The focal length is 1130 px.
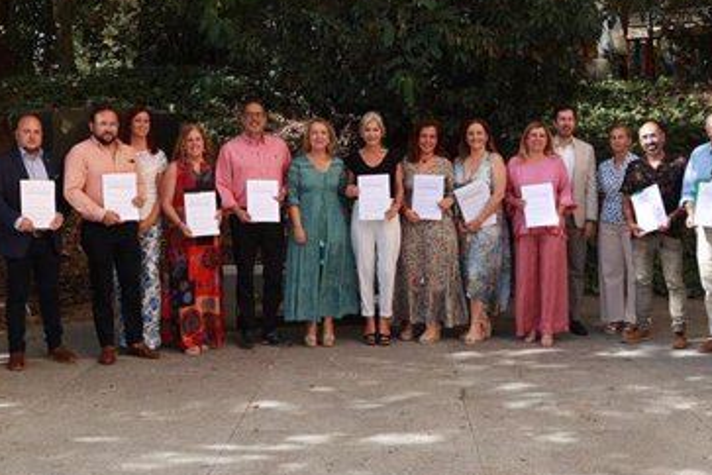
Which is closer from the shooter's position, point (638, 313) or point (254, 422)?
point (254, 422)

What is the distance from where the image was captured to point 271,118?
14507 millimetres

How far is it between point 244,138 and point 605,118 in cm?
799

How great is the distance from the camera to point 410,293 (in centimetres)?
901

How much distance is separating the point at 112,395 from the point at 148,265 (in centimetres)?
145

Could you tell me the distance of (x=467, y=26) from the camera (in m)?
10.2

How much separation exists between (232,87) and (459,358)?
9.48 m

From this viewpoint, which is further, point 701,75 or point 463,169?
point 701,75

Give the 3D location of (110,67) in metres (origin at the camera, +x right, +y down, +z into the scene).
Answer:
(-4.14, -2.87, 19.06)

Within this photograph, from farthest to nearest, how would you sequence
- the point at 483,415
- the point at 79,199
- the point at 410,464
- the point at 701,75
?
1. the point at 701,75
2. the point at 79,199
3. the point at 483,415
4. the point at 410,464

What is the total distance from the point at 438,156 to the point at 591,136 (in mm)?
5188

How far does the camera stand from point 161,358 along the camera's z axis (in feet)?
27.5

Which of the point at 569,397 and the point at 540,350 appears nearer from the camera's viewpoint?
the point at 569,397

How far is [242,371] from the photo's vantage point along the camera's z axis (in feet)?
25.8

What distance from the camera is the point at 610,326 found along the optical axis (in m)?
9.43

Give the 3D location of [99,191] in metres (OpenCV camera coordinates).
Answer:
(-1.84, -0.33, 8.14)

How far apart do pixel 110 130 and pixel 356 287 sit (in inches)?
89.8

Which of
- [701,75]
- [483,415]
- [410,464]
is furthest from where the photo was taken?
[701,75]

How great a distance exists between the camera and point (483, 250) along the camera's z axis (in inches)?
353

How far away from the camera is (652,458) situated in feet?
18.6

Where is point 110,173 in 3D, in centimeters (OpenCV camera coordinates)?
(-177, -46, 817)

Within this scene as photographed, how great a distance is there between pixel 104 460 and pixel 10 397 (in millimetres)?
1729

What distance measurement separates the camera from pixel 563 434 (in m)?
6.12
